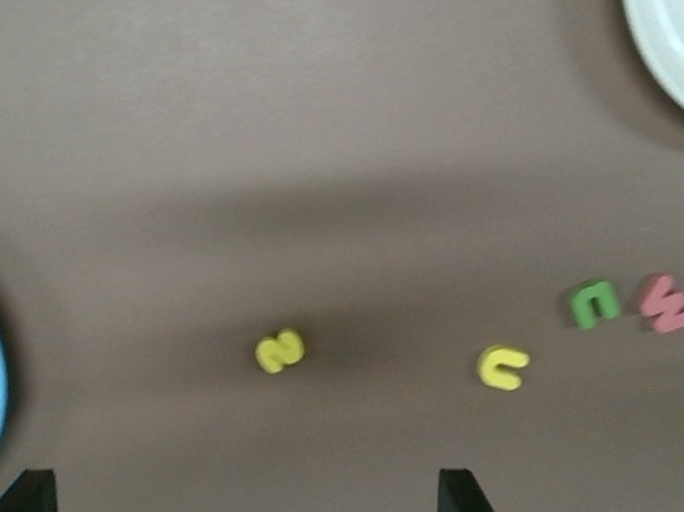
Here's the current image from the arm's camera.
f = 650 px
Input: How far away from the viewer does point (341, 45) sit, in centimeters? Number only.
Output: 33.9
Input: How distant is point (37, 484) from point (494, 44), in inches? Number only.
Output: 12.0
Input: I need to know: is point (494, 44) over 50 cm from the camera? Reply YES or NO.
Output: NO.
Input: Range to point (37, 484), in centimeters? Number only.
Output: 13.5
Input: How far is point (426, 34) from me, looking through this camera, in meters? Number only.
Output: 0.343
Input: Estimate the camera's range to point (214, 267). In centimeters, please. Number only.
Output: 35.9
